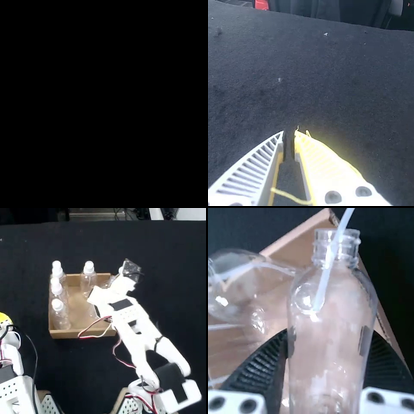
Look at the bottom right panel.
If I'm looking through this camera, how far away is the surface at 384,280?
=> 150 millimetres.
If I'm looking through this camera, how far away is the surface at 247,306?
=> 215 millimetres.
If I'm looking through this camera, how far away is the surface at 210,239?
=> 259 millimetres.
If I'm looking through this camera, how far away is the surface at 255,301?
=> 214 millimetres.
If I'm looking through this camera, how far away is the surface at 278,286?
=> 205 millimetres.
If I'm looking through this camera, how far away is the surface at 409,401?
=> 76 millimetres.
